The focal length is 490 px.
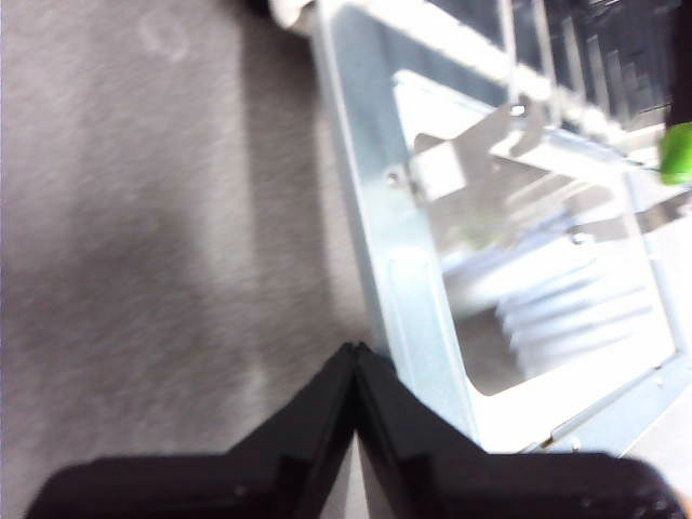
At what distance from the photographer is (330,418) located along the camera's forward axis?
90 millimetres

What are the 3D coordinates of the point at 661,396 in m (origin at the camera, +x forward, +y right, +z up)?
(0.296, 0.184, -0.082)

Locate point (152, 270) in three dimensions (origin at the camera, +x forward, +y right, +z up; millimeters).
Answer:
(144, -59, -3)

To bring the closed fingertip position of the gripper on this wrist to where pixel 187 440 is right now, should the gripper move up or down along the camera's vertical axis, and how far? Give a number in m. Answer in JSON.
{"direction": "down", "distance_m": 0.023}

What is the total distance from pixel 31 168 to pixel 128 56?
0.151 feet

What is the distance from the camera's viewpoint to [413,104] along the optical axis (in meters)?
0.172

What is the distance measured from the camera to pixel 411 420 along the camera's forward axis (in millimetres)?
89

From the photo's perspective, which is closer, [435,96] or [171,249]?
[171,249]

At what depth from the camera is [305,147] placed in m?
0.194

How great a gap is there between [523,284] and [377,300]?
5.20 inches

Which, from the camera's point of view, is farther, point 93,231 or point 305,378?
point 305,378

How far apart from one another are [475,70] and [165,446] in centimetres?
18.0

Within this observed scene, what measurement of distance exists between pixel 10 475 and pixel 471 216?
17.3 centimetres

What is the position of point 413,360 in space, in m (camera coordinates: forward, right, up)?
(0.129, 0.016, -0.026)

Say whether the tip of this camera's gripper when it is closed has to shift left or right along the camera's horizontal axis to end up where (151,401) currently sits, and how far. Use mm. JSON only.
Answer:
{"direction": "left", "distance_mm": 58}

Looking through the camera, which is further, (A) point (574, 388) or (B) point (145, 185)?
(A) point (574, 388)

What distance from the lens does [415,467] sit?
6.1 cm

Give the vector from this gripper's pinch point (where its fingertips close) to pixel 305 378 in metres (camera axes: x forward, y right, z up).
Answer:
(0.055, -0.019, -0.014)

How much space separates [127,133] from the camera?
14.4 centimetres

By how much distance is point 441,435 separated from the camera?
0.274 feet

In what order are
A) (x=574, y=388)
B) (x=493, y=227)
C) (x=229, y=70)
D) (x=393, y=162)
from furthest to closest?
(x=574, y=388) > (x=493, y=227) > (x=229, y=70) > (x=393, y=162)

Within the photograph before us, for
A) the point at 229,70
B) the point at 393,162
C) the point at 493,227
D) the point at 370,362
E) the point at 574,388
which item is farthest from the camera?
the point at 574,388

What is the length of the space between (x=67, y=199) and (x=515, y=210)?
0.598 feet

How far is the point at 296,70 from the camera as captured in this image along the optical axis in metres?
0.196

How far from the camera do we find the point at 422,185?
156 millimetres

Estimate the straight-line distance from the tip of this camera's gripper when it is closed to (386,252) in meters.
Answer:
0.034

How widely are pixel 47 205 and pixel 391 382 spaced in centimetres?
9.8
